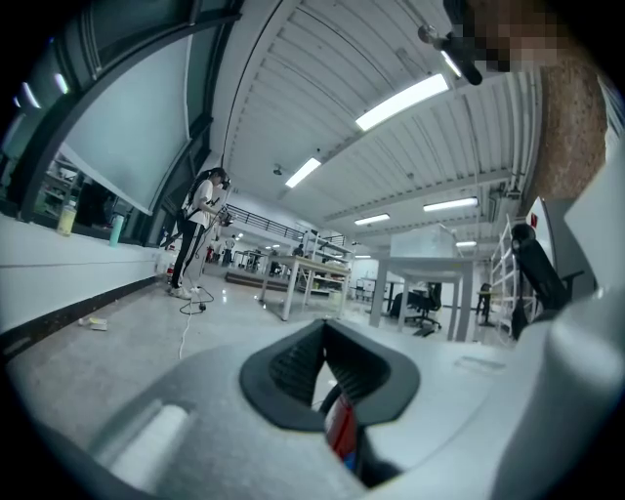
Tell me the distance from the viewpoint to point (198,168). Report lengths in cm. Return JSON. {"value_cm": 211.1}
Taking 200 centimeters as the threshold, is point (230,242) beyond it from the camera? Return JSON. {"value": true}
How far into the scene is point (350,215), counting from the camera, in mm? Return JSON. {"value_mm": 4158}
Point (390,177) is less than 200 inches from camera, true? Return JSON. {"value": true}
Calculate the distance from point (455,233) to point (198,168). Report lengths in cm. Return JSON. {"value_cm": 372.4}
